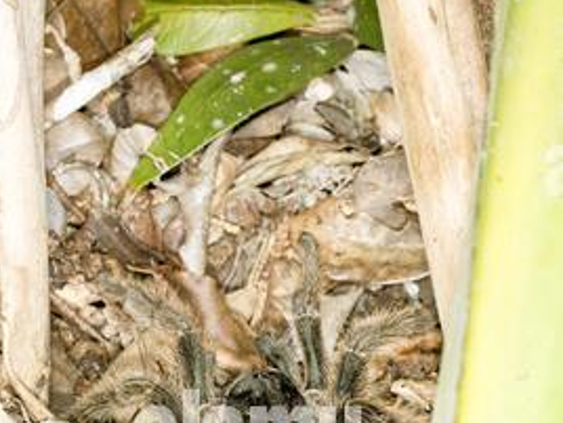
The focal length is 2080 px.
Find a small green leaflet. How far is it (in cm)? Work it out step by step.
Position in the image: (238, 95)
Edges: (133, 175), (349, 36)
Span in the image = sqrt((349 - 133)^2 + (175 - 36)^2) = 257 px
Actual span ≈ 7.9 cm
Distance = focal length * actual span / span in the image = 2080 * 7.9 / 257 = 63.9 cm
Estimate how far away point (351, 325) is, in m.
0.638
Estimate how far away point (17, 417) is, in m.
0.565
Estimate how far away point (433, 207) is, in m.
0.532
